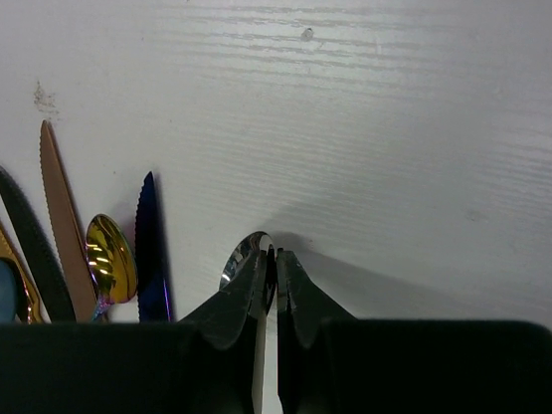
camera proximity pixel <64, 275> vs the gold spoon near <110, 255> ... The gold spoon near <110, 255>.
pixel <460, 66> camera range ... 4.8 in.
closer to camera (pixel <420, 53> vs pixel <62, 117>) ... Pixel <420, 53>.
